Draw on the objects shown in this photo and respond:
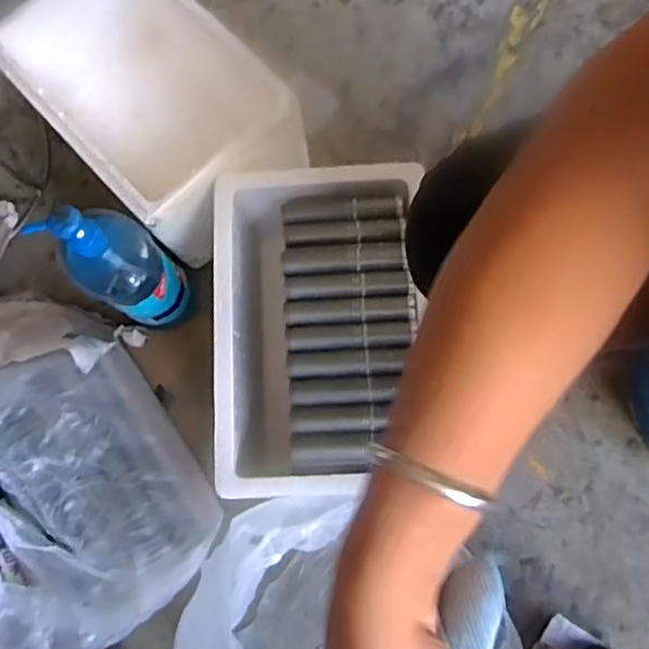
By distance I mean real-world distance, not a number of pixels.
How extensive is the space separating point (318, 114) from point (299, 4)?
17.4 centimetres

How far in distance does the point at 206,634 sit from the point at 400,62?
0.72m

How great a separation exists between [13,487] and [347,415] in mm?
389

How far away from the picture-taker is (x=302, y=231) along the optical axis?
0.68m

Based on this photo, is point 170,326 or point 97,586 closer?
point 97,586

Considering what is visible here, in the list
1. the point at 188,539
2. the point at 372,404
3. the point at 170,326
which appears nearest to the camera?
the point at 372,404

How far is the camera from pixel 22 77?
73.5 cm

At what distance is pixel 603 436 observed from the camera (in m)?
0.74

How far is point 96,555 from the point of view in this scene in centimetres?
68.7

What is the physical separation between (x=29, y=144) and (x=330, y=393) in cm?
59.8

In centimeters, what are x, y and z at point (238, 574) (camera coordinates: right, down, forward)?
(-8.2, 24.0, 62.3)

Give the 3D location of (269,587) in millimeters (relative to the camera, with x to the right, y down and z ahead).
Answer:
(-62, 298, 733)

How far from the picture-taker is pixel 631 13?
34.36 inches

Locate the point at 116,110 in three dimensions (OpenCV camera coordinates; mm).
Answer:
(-276, -284, 853)

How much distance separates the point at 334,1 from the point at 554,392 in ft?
2.67

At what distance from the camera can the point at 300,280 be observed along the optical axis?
2.123 feet

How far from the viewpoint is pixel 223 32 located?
0.74m

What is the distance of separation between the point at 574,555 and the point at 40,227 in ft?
2.14

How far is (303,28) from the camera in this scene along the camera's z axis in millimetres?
885

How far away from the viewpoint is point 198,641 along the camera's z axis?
0.56 metres

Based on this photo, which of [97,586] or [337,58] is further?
[337,58]

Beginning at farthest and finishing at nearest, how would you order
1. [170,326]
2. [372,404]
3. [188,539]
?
[170,326] → [188,539] → [372,404]

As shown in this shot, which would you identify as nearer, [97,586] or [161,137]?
[97,586]
